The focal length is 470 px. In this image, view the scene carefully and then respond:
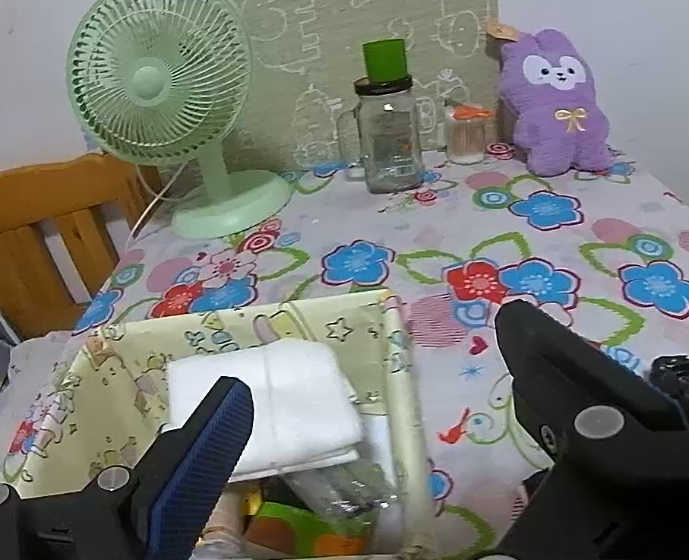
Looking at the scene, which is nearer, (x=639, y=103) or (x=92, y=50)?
(x=92, y=50)

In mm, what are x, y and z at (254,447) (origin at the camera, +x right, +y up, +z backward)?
(-41, -73, -194)

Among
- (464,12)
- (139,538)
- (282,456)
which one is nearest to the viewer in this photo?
(139,538)

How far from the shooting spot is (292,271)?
0.475 metres

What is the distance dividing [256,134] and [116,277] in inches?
12.00

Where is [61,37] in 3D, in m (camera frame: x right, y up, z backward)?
(-0.480, 0.374, -0.584)

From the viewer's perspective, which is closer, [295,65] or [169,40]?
[169,40]

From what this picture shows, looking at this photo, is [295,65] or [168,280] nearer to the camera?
[168,280]

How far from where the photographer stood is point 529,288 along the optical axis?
0.380 m

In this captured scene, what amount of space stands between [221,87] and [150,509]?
1.509ft

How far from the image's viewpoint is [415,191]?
575 millimetres

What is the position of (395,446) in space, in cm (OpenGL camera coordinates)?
(1.8, -6.5, -17.5)

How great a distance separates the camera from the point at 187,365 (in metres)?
0.227

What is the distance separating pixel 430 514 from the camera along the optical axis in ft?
0.483

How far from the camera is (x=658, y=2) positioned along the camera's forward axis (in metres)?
0.523

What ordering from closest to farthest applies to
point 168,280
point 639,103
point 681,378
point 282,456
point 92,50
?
point 282,456 → point 681,378 → point 92,50 → point 168,280 → point 639,103

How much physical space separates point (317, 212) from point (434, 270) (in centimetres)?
20.1

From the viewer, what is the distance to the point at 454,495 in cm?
24.5

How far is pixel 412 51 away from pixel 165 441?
64.8 centimetres

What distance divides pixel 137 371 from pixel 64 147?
0.613m

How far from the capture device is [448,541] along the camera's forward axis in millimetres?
222

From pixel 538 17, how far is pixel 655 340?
51.8 centimetres

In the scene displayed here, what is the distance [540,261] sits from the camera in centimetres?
40.8
